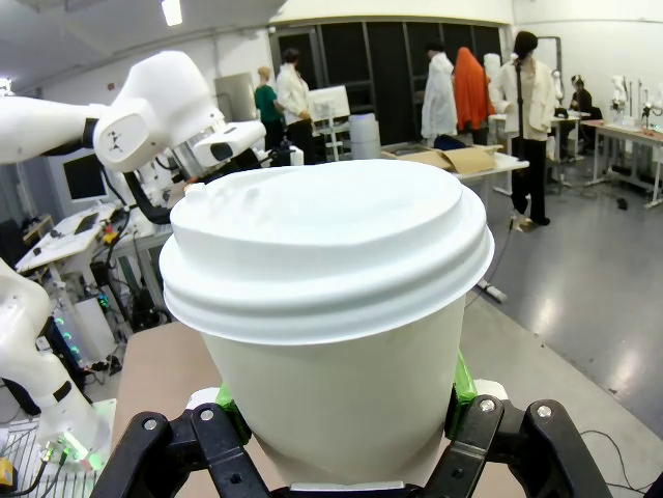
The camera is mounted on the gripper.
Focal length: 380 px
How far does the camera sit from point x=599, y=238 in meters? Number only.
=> 2.76
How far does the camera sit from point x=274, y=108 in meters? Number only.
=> 4.29
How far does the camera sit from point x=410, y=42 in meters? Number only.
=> 5.77
